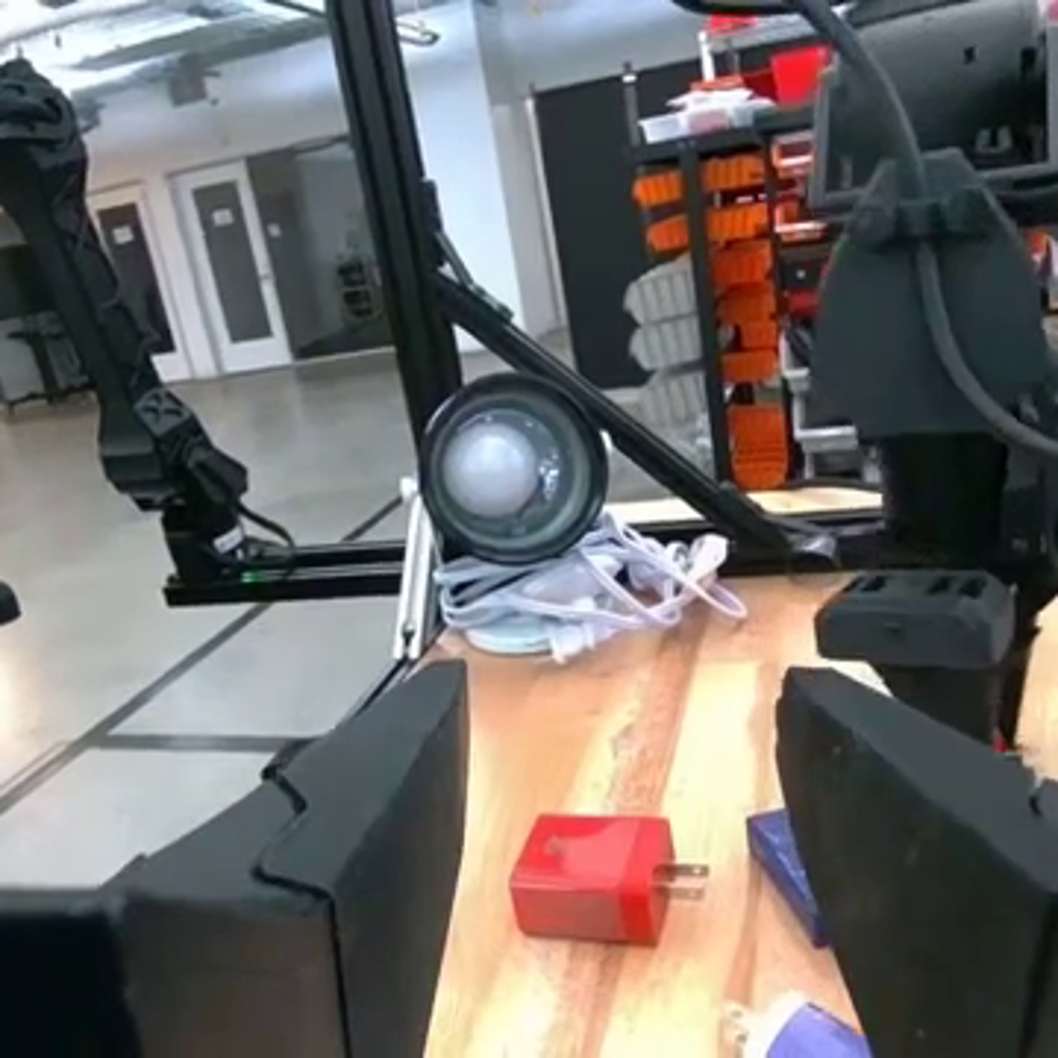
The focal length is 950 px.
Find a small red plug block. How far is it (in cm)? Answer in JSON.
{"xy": [598, 871], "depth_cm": 36.1}
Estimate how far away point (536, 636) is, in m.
0.591
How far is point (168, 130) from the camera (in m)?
5.122
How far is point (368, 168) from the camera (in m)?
0.636
